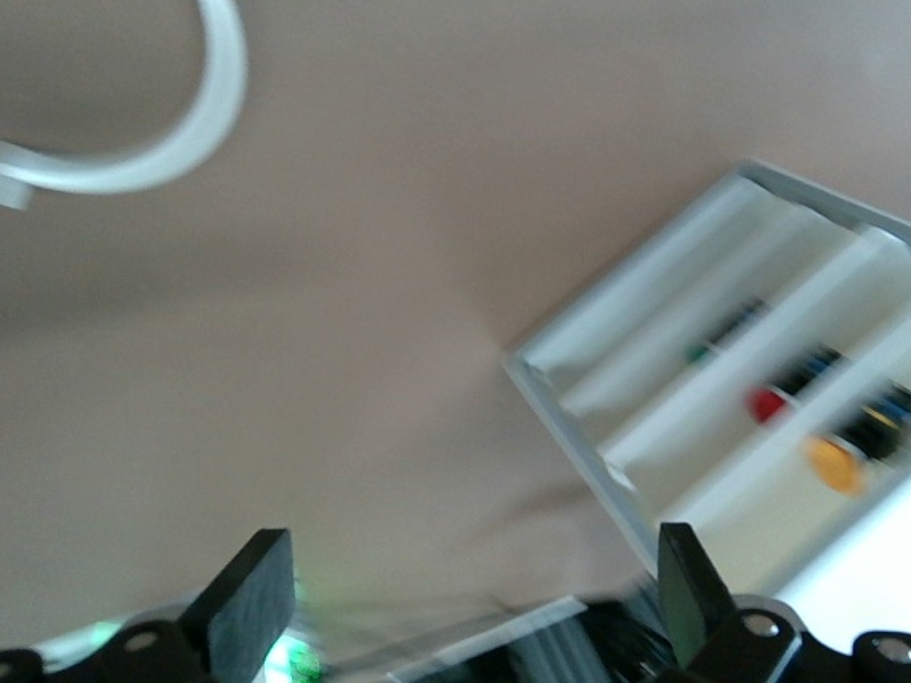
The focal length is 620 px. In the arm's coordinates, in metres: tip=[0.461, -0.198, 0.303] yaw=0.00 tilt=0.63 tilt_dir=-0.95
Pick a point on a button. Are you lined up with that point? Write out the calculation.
Button: at (838, 465)
Spot straight below the gripper: (312, 160)
Error right in the image ≈ 0.258 m
Error up in the image ≈ -0.161 m
Image right, in the arm's axes = (cos(yaw), sin(yaw)) = (cos(0.00), sin(0.00)) = (1.000, 0.000)
Image up, in the arm's axes = (-sin(yaw), cos(yaw)) = (0.000, 1.000)
Move = error right × image right + error up × image up = 0.258 × (1.000, 0.000) + (-0.161) × (0.000, 1.000) = (0.258, -0.161) m
New position = tip + move = (0.461, -0.198) + (0.258, -0.161) = (0.719, -0.359) m
Length of the move = √(0.258² + (-0.161)²) = 0.304 m
Lined up (within 0.02 m)? 0.304 ≥ 0.02, so no
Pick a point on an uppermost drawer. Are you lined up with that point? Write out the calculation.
Uppermost drawer: at (897, 379)
Spot straight below the gripper: (312, 160)
Error right in the image ≈ 0.317 m
Error up in the image ≈ -0.126 m
Image right, in the arm's axes = (cos(yaw), sin(yaw)) = (cos(0.00), sin(0.00)) = (1.000, 0.000)
Image up, in the arm's axes = (-sin(yaw), cos(yaw)) = (0.000, 1.000)
Move = error right × image right + error up × image up = 0.317 × (1.000, 0.000) + (-0.126) × (0.000, 1.000) = (0.317, -0.126) m
New position = tip + move = (0.461, -0.198) + (0.317, -0.126) = (0.778, -0.324) m
Length of the move = √(0.317² + (-0.126)²) = 0.341 m
Lined up (within 0.02 m)? 0.341 ≥ 0.02, so no
